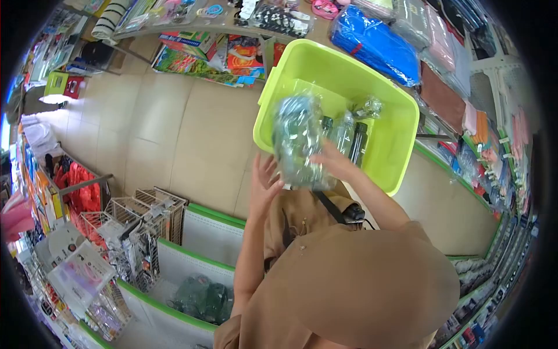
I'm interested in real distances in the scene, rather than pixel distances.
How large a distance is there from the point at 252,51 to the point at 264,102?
741mm

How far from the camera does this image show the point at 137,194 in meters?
1.075

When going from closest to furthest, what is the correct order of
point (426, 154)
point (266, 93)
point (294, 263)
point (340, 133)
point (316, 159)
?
1. point (294, 263)
2. point (316, 159)
3. point (266, 93)
4. point (340, 133)
5. point (426, 154)

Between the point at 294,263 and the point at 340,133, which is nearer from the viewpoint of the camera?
the point at 294,263

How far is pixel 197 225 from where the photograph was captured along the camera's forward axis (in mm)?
1178

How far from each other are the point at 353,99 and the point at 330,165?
58.7 centimetres

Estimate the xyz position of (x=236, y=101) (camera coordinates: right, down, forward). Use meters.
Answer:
(-0.250, -0.527, 1.182)

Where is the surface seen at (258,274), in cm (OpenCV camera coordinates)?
(-3.0, 23.0, 36.6)

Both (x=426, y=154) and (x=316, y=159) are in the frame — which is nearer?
(x=316, y=159)

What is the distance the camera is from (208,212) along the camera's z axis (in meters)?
1.255

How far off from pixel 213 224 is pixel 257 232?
92.3 centimetres

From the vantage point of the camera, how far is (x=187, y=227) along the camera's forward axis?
3.856 feet

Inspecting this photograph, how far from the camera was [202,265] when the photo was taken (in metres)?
0.831

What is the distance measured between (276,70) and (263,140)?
21.7 cm

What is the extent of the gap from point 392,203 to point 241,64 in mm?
1053

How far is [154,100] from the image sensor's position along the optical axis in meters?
1.193

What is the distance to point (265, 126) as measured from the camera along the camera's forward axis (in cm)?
50.3

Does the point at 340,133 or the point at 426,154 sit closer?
the point at 340,133

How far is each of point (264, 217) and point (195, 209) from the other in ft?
3.226

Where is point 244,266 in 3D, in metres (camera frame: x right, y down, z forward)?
(-0.061, 0.207, 0.367)

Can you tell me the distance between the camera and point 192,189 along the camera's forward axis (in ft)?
4.207

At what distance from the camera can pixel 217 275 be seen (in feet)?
2.761

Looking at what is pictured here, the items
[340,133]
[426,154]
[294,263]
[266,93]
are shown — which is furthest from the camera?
[426,154]
